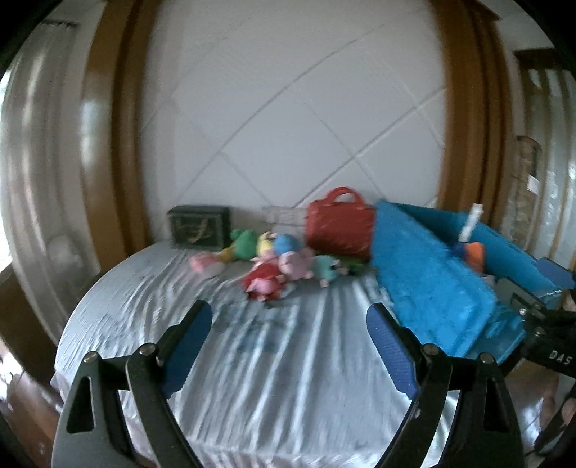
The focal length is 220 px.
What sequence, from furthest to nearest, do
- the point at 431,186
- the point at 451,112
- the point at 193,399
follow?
1. the point at 431,186
2. the point at 451,112
3. the point at 193,399

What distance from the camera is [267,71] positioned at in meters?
0.72

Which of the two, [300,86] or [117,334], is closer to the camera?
[117,334]

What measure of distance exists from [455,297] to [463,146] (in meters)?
0.86

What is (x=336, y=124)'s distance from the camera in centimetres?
81.6

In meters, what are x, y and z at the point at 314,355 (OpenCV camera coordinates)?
(0.062, 0.267, 0.477)

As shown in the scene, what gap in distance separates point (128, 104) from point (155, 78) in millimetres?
191

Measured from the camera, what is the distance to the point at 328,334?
1.778ft

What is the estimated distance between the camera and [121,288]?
24.86 inches

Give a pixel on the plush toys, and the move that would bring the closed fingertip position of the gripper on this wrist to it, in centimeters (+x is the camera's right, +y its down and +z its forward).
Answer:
(277,264), offset (-3.4, 3.2, 57.3)

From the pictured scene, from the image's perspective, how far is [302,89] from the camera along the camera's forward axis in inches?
29.84

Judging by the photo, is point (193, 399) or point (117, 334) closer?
point (193, 399)

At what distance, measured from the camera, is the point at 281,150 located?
0.88m

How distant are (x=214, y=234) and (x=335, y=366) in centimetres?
70.3

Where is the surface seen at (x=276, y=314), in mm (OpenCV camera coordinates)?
(-34, 202, 609)

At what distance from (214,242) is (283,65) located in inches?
32.59

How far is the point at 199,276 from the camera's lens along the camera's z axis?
755 millimetres

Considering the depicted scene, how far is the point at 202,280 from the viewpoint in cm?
73.1
